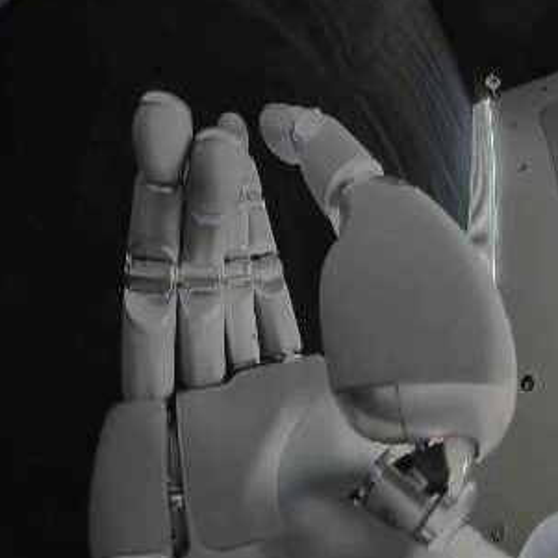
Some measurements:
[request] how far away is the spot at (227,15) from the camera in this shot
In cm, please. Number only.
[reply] 53
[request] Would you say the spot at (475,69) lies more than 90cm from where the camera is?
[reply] yes
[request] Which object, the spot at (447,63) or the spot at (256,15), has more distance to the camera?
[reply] spot at (447,63)
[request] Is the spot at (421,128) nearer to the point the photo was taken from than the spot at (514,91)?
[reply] yes
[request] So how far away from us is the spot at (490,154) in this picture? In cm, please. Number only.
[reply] 164
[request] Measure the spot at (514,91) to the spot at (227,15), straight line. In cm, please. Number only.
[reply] 302
